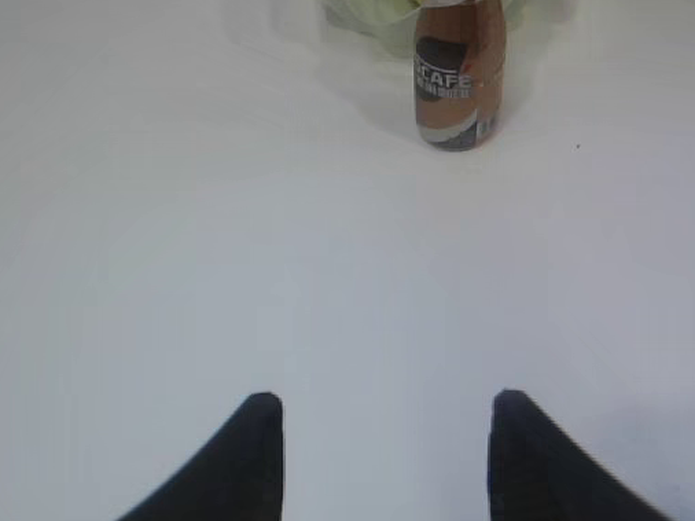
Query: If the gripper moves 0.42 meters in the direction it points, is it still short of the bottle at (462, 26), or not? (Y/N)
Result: N
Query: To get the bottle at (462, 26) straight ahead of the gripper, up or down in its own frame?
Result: Up
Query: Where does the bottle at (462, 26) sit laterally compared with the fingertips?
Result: Right by 0.05 meters
